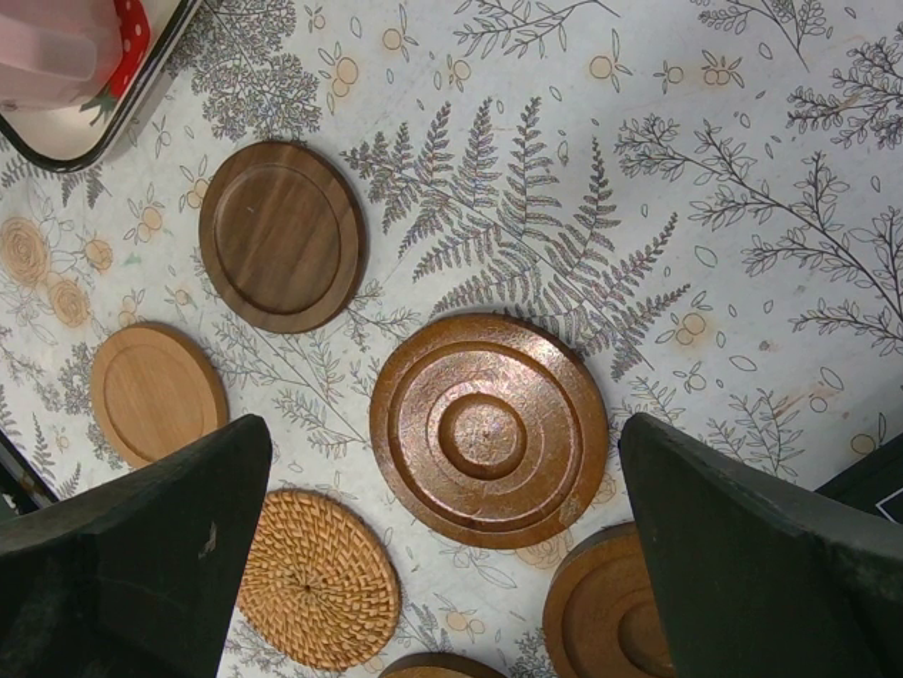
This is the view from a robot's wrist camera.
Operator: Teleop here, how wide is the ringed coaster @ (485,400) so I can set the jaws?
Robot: Around 10.9 cm, I'd say.
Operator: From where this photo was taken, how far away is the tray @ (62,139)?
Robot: It's 30.9 cm away.
